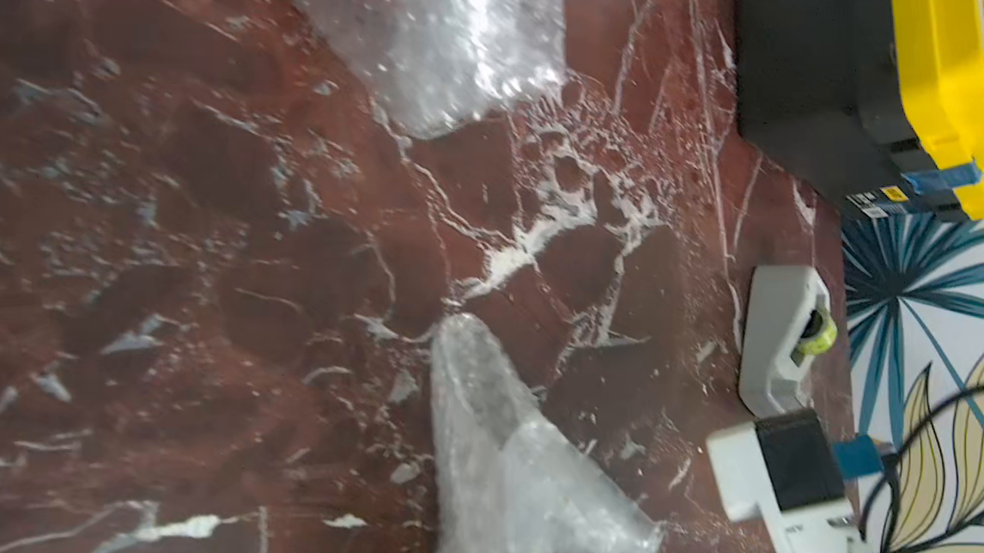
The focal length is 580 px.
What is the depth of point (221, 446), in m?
0.185
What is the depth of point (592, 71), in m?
0.358
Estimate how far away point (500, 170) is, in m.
0.291
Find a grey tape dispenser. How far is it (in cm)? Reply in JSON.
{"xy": [782, 337], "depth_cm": 46.1}
